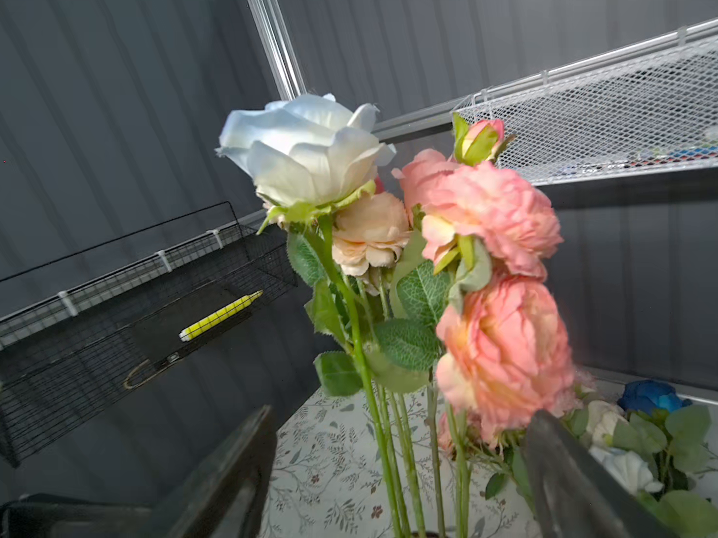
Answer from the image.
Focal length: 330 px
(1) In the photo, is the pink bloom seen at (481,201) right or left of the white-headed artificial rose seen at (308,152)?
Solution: right
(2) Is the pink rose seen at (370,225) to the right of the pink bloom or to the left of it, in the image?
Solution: left
